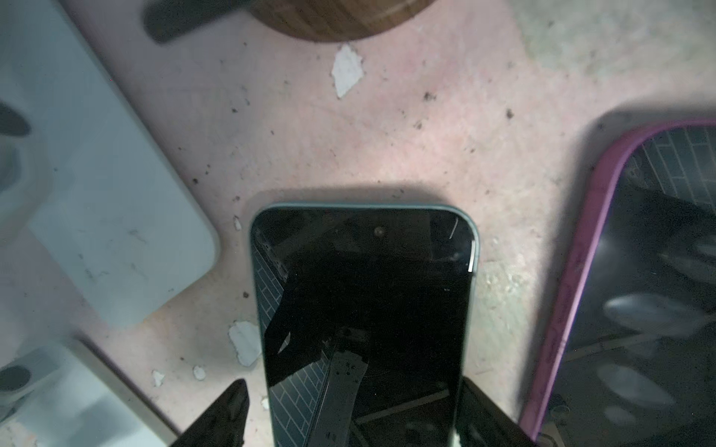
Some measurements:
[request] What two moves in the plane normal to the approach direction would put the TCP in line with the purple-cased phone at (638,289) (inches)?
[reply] 3.1 right, 1.8 up
